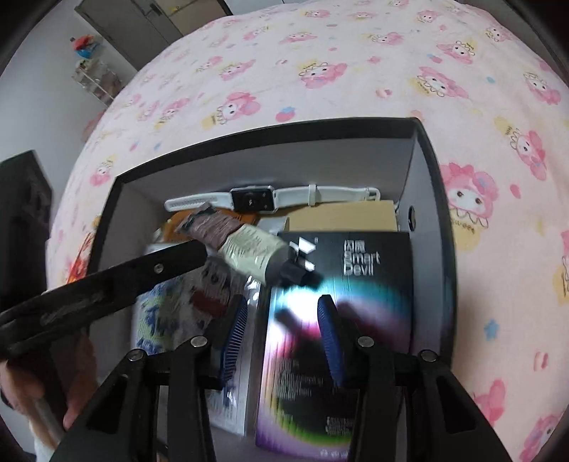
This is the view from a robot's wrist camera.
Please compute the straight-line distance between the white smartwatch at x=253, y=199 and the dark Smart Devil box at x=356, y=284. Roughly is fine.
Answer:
Approximately 0.11m
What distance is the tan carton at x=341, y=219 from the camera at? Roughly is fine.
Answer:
Approximately 0.18m
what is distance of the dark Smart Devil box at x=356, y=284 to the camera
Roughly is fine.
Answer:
Approximately 0.14m
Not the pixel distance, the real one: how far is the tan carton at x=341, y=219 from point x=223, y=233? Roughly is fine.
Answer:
Approximately 0.10m
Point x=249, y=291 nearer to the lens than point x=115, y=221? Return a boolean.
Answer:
True
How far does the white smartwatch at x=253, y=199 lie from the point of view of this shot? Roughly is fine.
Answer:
Approximately 0.19m
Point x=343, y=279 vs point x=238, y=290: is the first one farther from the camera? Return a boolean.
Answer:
False
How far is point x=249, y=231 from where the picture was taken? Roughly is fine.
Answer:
Approximately 0.16m
